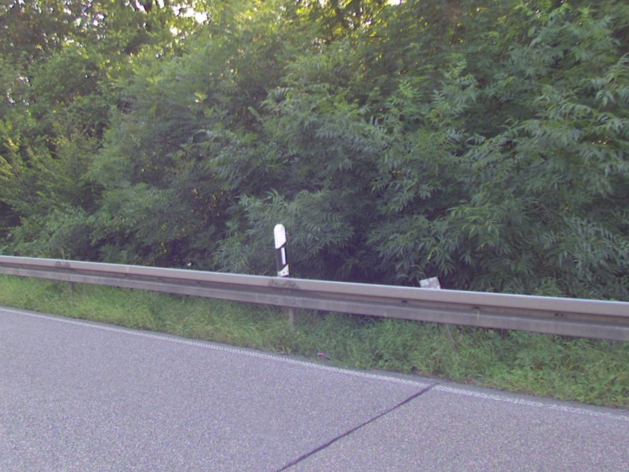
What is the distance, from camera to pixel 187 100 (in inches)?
425

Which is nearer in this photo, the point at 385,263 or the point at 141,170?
the point at 385,263

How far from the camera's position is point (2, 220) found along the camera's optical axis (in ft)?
52.1

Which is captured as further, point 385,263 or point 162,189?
point 162,189

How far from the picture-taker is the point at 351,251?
798 cm

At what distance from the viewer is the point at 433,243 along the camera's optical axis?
7.06 metres

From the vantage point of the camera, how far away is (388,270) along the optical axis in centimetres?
801

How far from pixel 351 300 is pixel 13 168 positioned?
11.8 meters

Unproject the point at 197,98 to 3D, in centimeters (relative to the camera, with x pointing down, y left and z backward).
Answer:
(-238, 208, -1135)

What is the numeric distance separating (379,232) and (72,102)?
53.2 feet

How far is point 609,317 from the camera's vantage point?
565 cm

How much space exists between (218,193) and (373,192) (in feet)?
13.4

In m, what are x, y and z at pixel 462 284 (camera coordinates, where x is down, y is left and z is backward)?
(0.48, -1.48, -7.12)

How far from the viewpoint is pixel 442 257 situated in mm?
7003

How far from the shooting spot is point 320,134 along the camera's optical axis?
7.76m

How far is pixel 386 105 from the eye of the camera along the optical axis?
9474 mm

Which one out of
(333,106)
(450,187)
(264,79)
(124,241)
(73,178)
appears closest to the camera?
(450,187)

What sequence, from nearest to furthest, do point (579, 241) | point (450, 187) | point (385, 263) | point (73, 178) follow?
point (579, 241) → point (450, 187) → point (385, 263) → point (73, 178)

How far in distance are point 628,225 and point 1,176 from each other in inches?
541

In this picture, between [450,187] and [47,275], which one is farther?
[47,275]

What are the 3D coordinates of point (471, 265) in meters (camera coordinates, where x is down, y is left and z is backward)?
(0.29, -1.58, -7.14)

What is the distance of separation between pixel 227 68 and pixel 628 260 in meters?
6.86

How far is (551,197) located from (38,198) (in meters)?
11.7
